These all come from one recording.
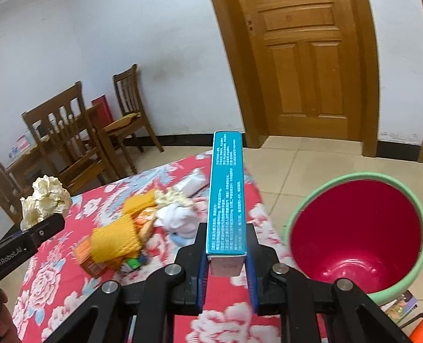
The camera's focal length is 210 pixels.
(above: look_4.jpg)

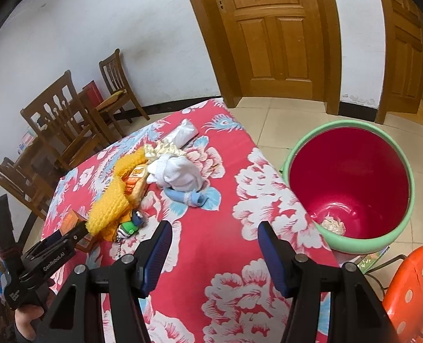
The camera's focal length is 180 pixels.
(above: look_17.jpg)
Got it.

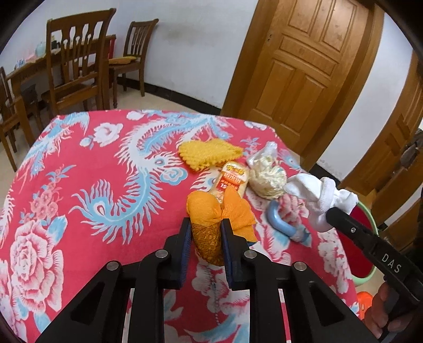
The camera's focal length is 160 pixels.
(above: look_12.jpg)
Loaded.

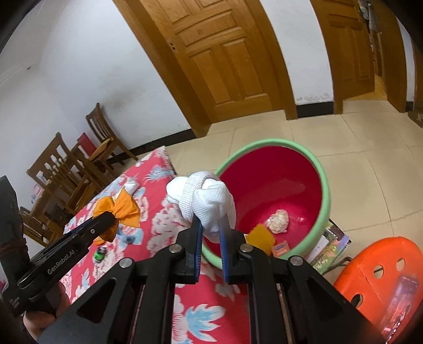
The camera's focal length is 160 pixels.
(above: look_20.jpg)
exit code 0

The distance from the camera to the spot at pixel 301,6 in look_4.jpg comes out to 3 feet.
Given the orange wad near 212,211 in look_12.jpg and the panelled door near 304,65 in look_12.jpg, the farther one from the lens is the panelled door.
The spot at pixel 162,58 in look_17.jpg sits 4 feet from the camera.
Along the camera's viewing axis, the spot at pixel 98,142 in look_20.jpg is 6 feet out.
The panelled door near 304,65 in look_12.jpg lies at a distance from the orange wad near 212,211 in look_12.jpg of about 5 feet.
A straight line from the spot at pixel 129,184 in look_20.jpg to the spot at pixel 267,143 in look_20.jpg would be 1 foot long.
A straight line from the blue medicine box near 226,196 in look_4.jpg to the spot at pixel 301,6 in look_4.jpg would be 5 feet long.
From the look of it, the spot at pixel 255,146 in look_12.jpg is 1 foot from the camera.
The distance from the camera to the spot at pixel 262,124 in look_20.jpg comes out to 4 feet.
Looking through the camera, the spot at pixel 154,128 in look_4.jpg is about 7 feet away.
